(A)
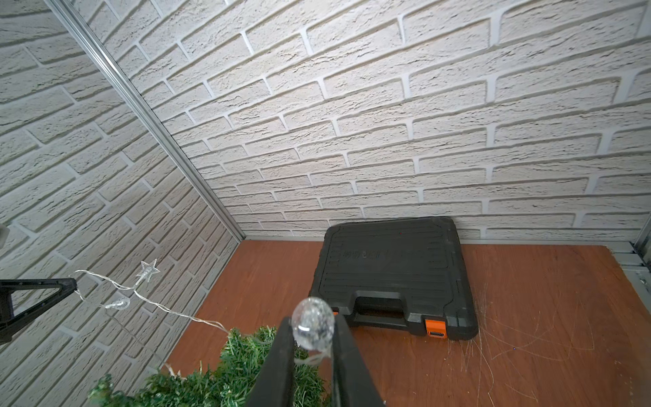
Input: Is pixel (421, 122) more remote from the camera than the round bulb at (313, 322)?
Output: Yes.
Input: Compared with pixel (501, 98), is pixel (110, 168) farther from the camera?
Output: Yes.
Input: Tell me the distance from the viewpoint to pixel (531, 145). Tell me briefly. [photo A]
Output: Close to 440 millimeters.
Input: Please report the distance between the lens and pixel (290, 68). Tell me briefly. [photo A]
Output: About 496 millimeters.
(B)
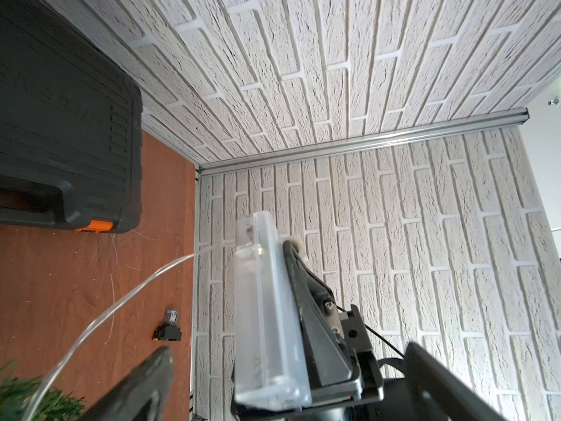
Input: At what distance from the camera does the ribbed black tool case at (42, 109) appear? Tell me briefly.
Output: Its depth is about 321 millimeters.
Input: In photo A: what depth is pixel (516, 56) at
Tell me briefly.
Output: The camera is 367 millimeters from pixel (516, 56).
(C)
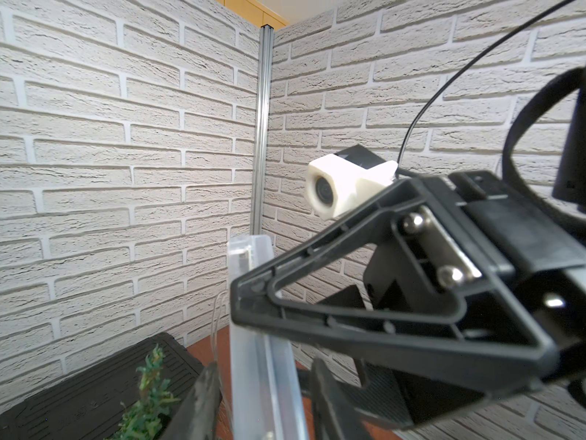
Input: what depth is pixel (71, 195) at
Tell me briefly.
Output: Around 473 millimeters.
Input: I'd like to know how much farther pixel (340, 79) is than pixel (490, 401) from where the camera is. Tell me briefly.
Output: Around 574 millimeters deeper.
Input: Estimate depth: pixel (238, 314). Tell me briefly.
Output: About 96 millimeters.
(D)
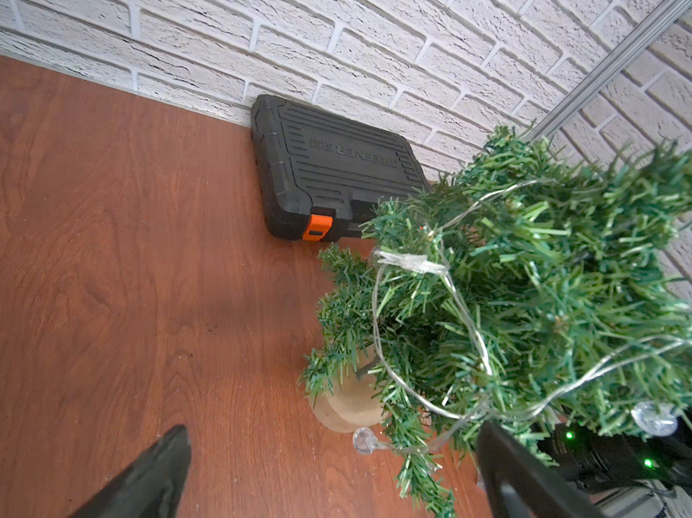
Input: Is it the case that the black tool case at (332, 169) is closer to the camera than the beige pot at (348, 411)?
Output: No.
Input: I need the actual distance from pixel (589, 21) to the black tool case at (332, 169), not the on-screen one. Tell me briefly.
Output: Around 584 millimeters.
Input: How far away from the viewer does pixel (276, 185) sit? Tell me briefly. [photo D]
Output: Approximately 426 millimeters.
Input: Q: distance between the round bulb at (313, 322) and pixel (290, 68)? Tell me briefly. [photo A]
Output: Around 512 millimeters.
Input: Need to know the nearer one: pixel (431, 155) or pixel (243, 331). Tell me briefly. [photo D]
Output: Pixel (243, 331), it seems.
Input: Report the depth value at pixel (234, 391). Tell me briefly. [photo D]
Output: It's roughly 324 millimeters from the lens.
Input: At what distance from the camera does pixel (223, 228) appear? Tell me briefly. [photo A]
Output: Roughly 1002 millimeters.
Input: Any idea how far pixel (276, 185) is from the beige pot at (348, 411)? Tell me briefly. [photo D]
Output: Looks like 299 millimeters.
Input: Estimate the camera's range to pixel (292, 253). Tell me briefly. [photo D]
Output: 462 millimeters.
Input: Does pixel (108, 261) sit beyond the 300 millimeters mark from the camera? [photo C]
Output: Yes.
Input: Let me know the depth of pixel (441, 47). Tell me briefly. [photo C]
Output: 529 millimeters from the camera.
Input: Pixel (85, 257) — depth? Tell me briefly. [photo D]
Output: Pixel (85, 257) sits about 327 millimeters away.
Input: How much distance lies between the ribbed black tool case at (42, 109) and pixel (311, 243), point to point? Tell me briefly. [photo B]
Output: Close to 590 millimeters.
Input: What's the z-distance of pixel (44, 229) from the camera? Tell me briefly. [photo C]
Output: It's about 450 millimeters away.
